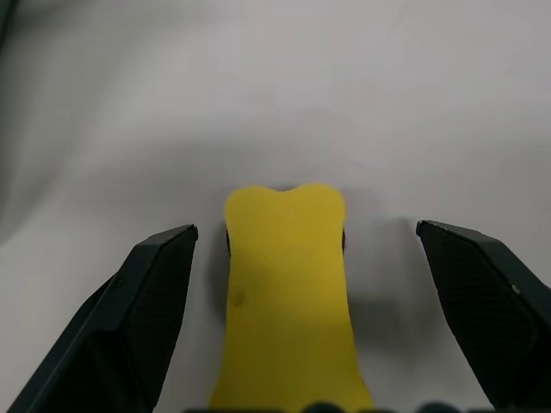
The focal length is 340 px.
**Question:** How far does the eraser @ column 288, row 292 lie from the point of view of this shot?
A. 6 cm
B. 13 cm
C. 19 cm
D. 9 cm
**Answer:** D. 9 cm

**Question:** Say the depth of point column 415, row 289.
A. 20 cm
B. 10 cm
C. 5 cm
D. 3 cm
**Answer:** B. 10 cm

**Question:** How far apart, point to point, are point column 415, row 289 and the eraser @ column 288, row 292?
A. 4 cm
B. 3 cm
**Answer:** A. 4 cm

**Question:** For this image, determine the depth of point column 293, row 194.
A. 6 cm
B. 10 cm
**Answer:** B. 10 cm

